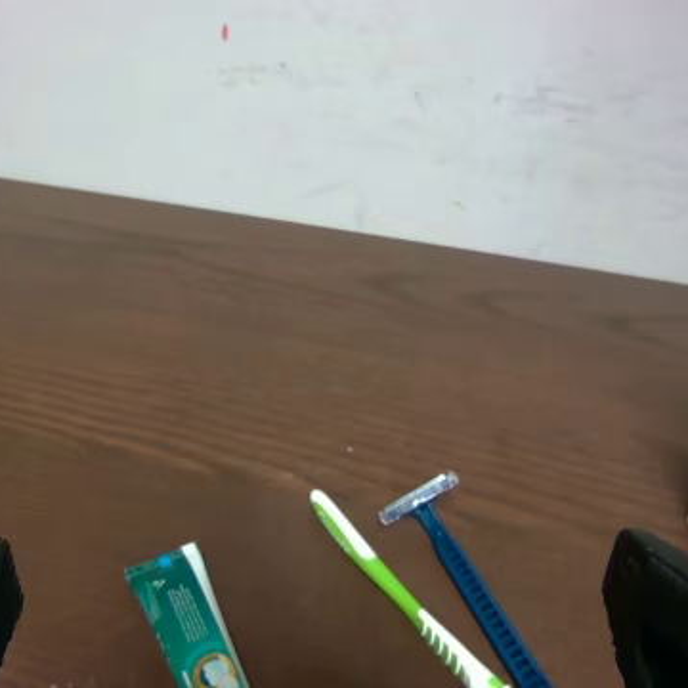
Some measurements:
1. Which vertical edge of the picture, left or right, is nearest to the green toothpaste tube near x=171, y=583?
left
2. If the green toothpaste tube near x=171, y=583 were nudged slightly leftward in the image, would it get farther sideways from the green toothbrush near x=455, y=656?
yes
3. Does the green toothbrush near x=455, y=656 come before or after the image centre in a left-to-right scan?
after
